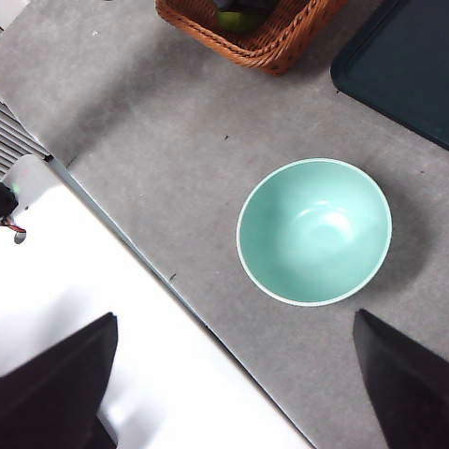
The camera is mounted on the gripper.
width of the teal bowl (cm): 11.9
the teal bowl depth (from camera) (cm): 37.4
